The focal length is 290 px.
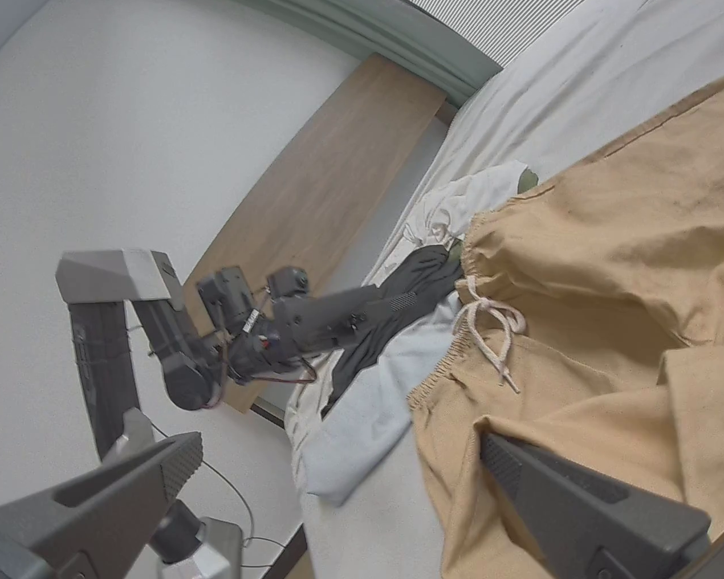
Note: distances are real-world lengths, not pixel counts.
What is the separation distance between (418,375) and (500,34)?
4.230 feet

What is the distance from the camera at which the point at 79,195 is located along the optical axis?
0.764m

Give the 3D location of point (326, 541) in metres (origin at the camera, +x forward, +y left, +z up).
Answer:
(0.309, 0.041, -0.327)

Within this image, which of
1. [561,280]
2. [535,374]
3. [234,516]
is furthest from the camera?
[234,516]

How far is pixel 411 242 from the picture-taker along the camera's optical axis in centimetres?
58.9

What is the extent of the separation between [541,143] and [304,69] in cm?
110.3

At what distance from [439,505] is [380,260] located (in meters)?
0.731

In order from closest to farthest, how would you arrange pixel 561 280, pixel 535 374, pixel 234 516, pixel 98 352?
pixel 561 280, pixel 535 374, pixel 98 352, pixel 234 516

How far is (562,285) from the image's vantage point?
18.8 cm

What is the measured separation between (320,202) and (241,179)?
299 millimetres

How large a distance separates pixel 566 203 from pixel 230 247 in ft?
2.927

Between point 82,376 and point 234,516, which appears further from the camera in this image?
point 234,516

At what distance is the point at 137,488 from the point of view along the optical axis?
0.049m

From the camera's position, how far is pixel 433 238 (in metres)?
0.517

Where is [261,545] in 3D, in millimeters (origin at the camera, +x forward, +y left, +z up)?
(897, 377, -1017)

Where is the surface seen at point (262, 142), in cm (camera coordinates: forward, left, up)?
(98.6, 36.2, 54.5)

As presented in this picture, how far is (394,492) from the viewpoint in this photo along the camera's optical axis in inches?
10.95

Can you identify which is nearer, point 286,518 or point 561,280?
point 561,280

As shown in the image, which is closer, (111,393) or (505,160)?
(111,393)

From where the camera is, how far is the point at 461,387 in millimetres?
282

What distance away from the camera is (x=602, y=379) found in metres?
0.164

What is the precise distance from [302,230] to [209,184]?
1.255ft

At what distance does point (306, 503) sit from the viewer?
0.414m
